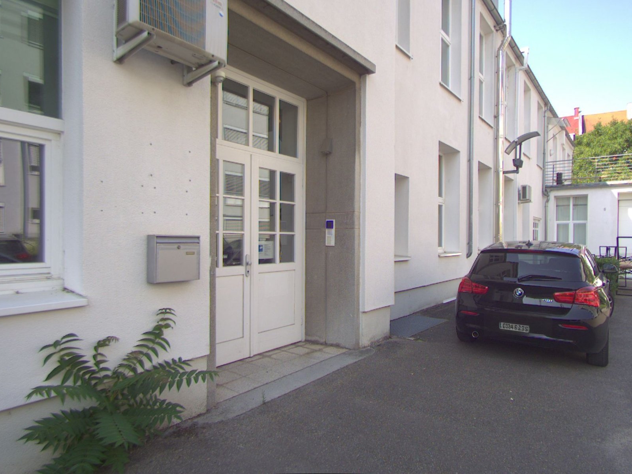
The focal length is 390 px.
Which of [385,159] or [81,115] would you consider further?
[385,159]

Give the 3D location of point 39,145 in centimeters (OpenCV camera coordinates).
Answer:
(-182, -58, 260)

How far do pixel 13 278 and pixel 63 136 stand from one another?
92cm

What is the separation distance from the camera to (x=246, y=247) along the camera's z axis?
458 cm

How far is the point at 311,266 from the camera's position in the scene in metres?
5.30

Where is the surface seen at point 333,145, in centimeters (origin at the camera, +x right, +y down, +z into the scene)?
(24, -115, 510)

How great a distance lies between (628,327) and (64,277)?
7.83 meters

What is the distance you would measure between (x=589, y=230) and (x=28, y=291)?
20.3 meters

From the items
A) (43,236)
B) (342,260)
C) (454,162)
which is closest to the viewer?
(43,236)

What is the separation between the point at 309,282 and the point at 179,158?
2.80m

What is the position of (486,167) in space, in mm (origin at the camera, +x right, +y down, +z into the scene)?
(5118, -2001, 11624)

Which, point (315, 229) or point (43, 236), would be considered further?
point (315, 229)

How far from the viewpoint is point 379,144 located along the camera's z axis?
17.6ft

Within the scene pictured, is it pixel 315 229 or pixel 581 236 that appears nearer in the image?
pixel 315 229

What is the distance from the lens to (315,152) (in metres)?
5.25

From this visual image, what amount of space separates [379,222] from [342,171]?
868 mm

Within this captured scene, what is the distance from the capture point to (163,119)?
2.87m

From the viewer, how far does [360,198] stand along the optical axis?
5.03 m

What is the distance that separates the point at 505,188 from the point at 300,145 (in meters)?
11.0

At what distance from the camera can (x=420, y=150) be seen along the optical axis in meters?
7.67

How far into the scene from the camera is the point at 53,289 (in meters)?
2.58

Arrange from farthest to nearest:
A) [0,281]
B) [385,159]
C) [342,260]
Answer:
[385,159], [342,260], [0,281]

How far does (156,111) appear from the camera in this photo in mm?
2818
